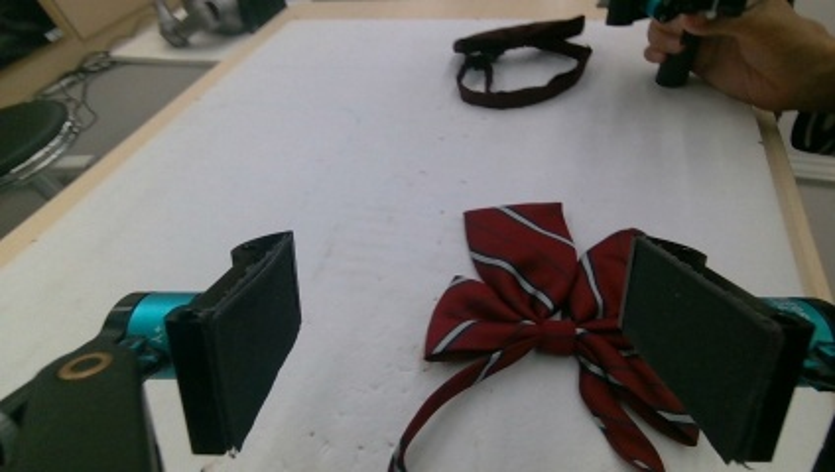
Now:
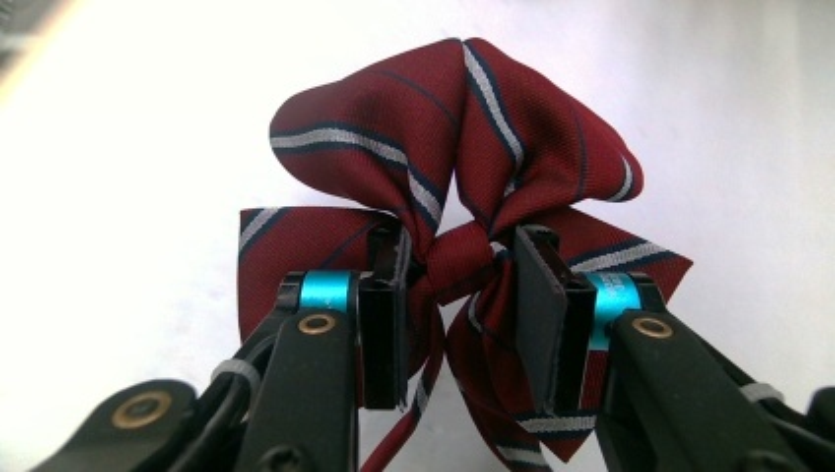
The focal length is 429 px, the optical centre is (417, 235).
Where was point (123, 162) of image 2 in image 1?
[194, 218]
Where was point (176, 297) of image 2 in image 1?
hidden
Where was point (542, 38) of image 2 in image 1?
[511, 142]
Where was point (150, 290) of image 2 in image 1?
hidden
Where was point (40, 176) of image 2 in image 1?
[127, 227]
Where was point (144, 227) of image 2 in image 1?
[206, 261]
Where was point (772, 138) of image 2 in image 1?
[673, 202]
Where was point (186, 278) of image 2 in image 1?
hidden
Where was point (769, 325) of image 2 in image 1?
hidden
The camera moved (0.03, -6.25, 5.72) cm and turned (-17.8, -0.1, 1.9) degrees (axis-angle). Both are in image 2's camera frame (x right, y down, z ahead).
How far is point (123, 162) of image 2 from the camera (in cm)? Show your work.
Match in image 1: (194, 218)
Lens distortion: small
Without the rotation = (194, 218) rotated by (17.8, 0.1, -1.9) degrees = (179, 87)
Parallax in y = 87 - 162 = -75 px
Pixels from centre = 87 - 235 = -148 px
Depth = (focal length * move down - pixels from centre * move ahead) / parallax = (429 * (-6.25) - (-148) * 5.72) / (-75) = (-2681.25 - (-846.56)) / (-75) = -1834.69 / (-75) = 24.5 cm
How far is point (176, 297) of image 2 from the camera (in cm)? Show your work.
Match in image 1: hidden, so can't triangulate
Depth ~ 20.4 cm
